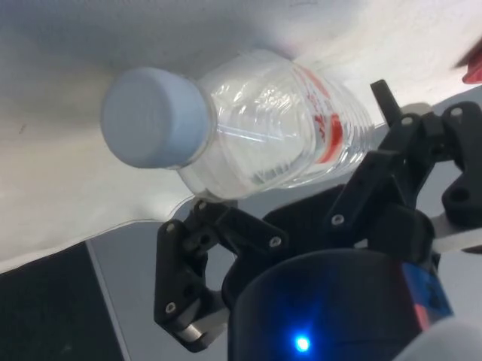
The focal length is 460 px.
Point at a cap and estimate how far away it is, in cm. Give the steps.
Location: (156, 124)
Edge pixels: (156, 68), (156, 167)
Span in the image = 167 - 68 = 99 px
Real span: about 3.1 cm
Distance from the camera = focal length * real span / span in the image = 460 * 3.1 / 99 = 14.4 cm
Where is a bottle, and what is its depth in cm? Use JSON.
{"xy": [179, 124], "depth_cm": 14.4}
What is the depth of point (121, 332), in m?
1.402
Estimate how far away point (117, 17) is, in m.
0.143
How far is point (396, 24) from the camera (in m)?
0.248
